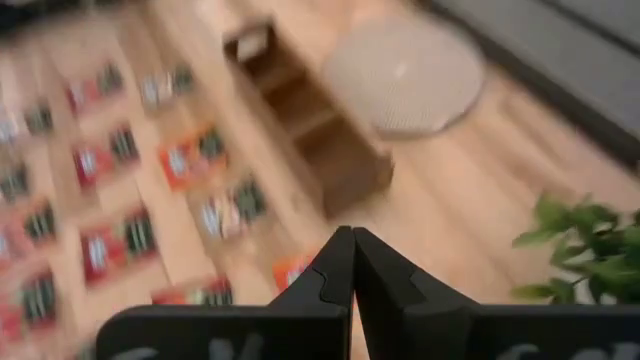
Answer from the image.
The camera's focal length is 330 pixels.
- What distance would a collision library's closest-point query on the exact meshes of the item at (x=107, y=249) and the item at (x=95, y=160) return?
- 5.8cm
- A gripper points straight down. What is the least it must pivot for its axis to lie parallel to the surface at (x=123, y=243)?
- 86 degrees
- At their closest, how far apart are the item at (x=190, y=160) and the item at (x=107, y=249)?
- 3.6cm
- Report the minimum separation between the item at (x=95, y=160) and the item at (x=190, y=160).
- 2.6cm
